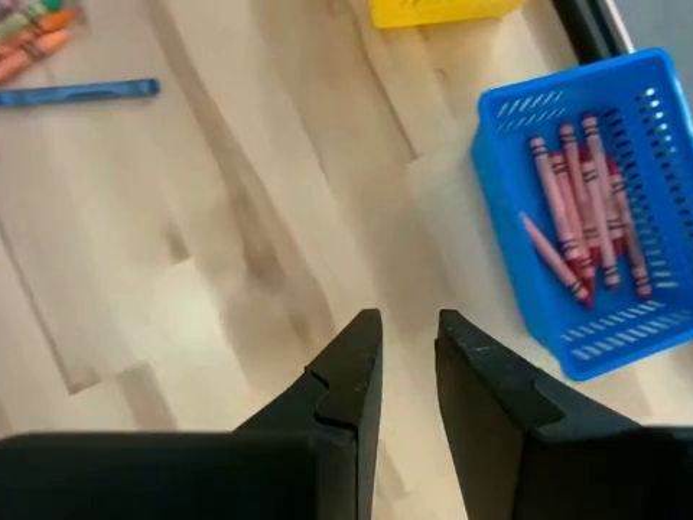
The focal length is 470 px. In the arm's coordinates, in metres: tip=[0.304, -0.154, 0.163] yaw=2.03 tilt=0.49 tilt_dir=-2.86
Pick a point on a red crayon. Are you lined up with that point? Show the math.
Red crayon: pixel (575, 286)
Where the gripper would land: (363, 322)
Error right in the picture ~ 0.129 m
Error up in the picture ~ 0.021 m
Picture right, in the arm's axes = (cos(yaw), sin(yaw)) = (cos(2.03), sin(2.03)) = (-0.443, 0.896)
Picture up, in the arm's axes = (-sin(yaw), cos(yaw)) = (-0.896, -0.443)
Move = error right * picture right + error up * picture up = 0.129 * (-0.443, 0.896) + 0.021 * (-0.896, -0.443) = (-0.076, 0.106) m
Target = tip + move = (0.304, -0.154) + (-0.076, 0.106) = (0.228, -0.048) m
Distance to move = sqrt((-0.076)**2 + 0.106**2) = 0.130 m
Lined up (within 0.02 m)? 0.130 >= 0.02, so no
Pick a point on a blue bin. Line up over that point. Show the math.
Blue bin: pixel (624, 88)
Where the gripper would land: (363, 322)
Error right in the picture ~ 0.150 m
Error up in the picture ~ 0.134 m
Picture right, in the arm's axes = (cos(yaw), sin(yaw)) = (cos(2.03), sin(2.03)) = (-0.443, 0.896)
Picture up, in the arm's axes = (-sin(yaw), cos(yaw)) = (-0.896, -0.443)
Move = error right * picture right + error up * picture up = 0.150 * (-0.443, 0.896) + 0.134 * (-0.896, -0.443) = (-0.187, 0.075) m
Target = tip + move = (0.304, -0.154) + (-0.187, 0.075) = (0.117, -0.079) m
Distance to move = sqrt((-0.187)**2 + 0.075**2) = 0.201 m
Already lined up (within 0.02 m)? 0.201 >= 0.02, so no
